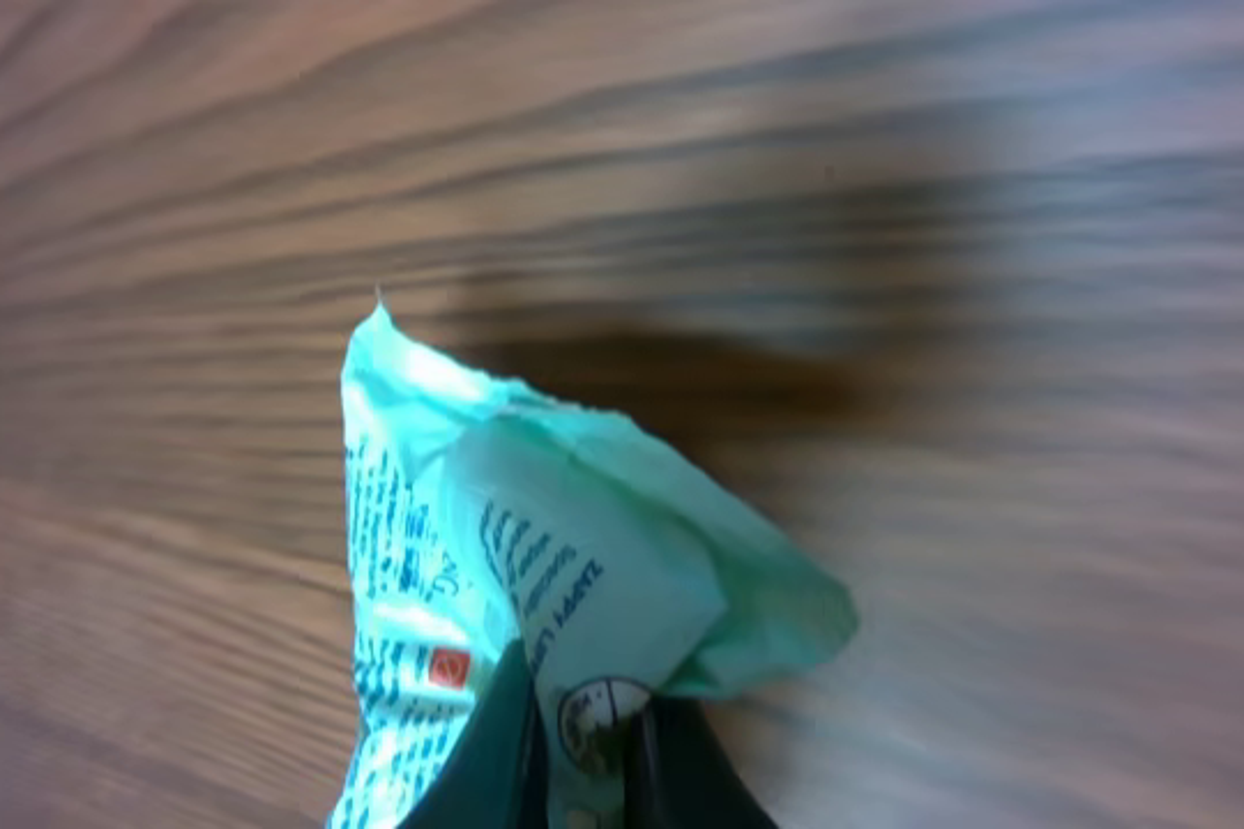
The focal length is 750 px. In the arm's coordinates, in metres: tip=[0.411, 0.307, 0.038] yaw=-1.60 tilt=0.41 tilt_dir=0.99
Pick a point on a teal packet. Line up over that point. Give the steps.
Teal packet: at (544, 530)
Spot straight below the gripper: (585, 685)
Offset right in the image ≈ -0.005 m
Offset up in the image ≈ 0.021 m
Image right, in the arm's axes = (cos(yaw), sin(yaw)) = (cos(-1.60), sin(-1.60)) = (-0.029, -1.000)
Image up, in the arm's axes = (-sin(yaw), cos(yaw)) = (1.000, -0.029)
Move = offset right × image right + offset up × image up = -0.005 × (-0.029, -1.000) + 0.021 × (1.000, -0.029) = (0.021, 0.004) m
New position = tip + move = (0.411, 0.307) + (0.021, 0.004) = (0.432, 0.311) m
Distance to move = √(0.021² + 0.004²) = 0.021 m
Lined up before the move (within 0.02 m)? 0.021 ≥ 0.02, so no
